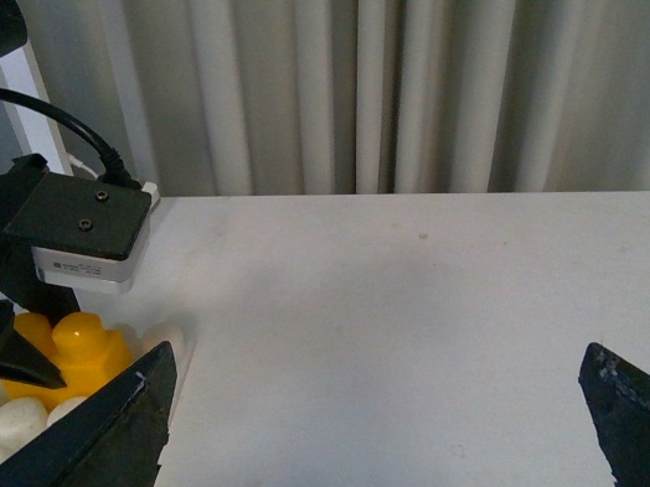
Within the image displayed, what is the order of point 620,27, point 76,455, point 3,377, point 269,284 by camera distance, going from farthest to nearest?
point 620,27, point 269,284, point 3,377, point 76,455

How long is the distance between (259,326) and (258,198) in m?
0.24

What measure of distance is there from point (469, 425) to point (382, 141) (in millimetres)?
347

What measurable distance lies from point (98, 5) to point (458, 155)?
1.343 ft

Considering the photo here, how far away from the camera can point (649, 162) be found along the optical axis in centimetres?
53.9

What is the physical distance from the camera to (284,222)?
524 millimetres

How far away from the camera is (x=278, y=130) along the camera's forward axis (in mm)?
573

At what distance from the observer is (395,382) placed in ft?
1.05

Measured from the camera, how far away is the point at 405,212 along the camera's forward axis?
0.54 m

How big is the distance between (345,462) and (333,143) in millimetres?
372

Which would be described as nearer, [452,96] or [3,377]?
[3,377]

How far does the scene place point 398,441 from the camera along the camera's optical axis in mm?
279

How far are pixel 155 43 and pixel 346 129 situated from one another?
22.4 cm

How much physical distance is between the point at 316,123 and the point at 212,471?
0.38m

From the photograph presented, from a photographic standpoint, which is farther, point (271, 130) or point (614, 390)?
point (271, 130)

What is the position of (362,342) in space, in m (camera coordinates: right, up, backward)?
(0.027, -0.071, -0.353)

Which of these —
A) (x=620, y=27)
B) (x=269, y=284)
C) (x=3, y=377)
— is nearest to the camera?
(x=3, y=377)

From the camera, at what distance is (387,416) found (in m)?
0.29

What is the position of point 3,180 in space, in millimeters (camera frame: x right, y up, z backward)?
(-139, 27, -212)

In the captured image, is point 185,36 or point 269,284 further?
point 185,36

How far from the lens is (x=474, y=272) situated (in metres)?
0.43

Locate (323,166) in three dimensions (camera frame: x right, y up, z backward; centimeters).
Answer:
(-0.2, 8.9, -57.0)

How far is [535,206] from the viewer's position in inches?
21.41
